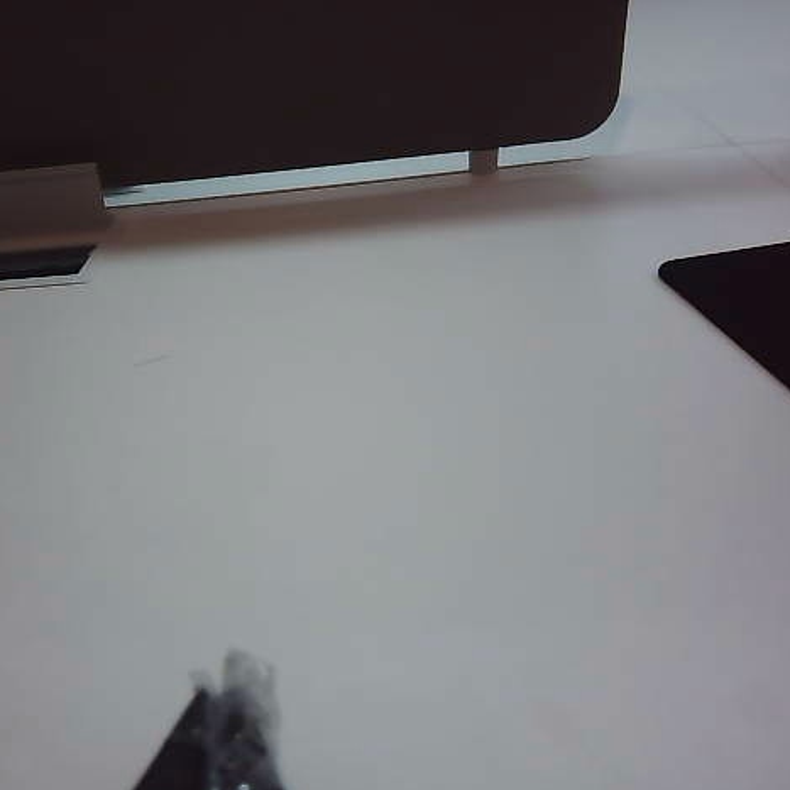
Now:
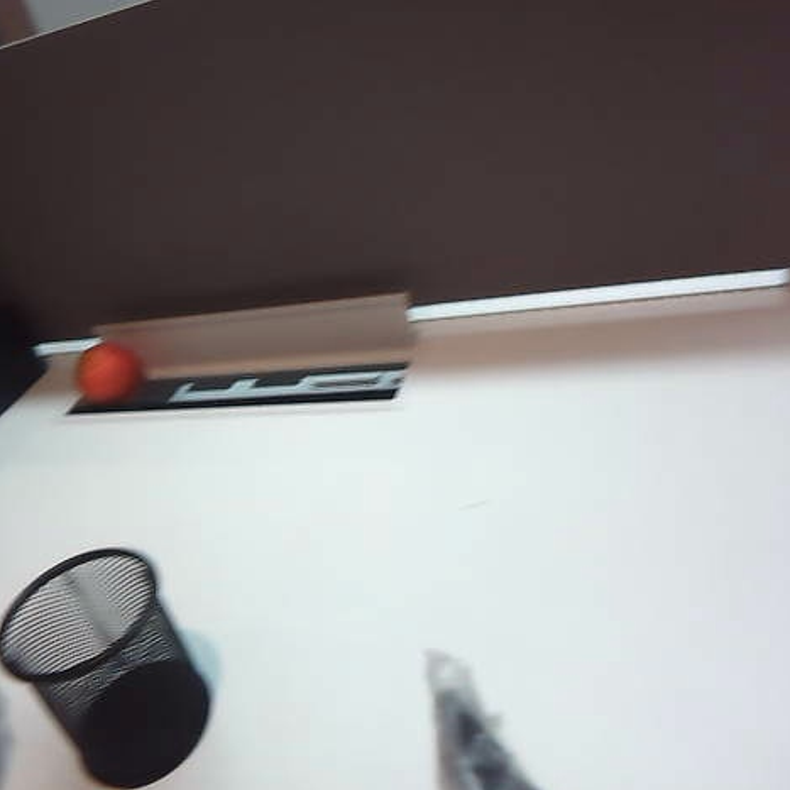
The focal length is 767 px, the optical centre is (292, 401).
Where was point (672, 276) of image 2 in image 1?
[370, 156]
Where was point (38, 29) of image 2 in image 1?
out of view
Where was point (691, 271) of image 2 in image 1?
[387, 150]
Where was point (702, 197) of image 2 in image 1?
[395, 64]
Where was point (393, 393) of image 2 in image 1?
[76, 270]
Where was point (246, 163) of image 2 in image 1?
out of view
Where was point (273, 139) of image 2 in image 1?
out of view
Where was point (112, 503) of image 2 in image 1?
out of view
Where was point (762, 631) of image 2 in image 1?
[442, 444]
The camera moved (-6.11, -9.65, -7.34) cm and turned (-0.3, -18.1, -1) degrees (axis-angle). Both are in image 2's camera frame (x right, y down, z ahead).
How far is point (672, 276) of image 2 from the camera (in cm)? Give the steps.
In image 1: (370, 156)
Lens distortion: small
Without the rotation = (370, 156) rotated by (0.3, 18.1, 1) degrees = (637, 133)
Shift in y = 133 - 276 = -143 px
Pixels from centre = 133 - 401 = -268 px
Depth = (focal length · move down - pixels from centre · move ahead) / shift = (767 · (-9.65) - (-268) · (-7.34)) / (-143) = (-7401.55 - 1967.12) / (-143) = -9368.67 / (-143) = 65.5 cm
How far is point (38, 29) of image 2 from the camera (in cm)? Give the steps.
In image 1: out of view, so can't triangulate
Depth ≈ 204.4 cm
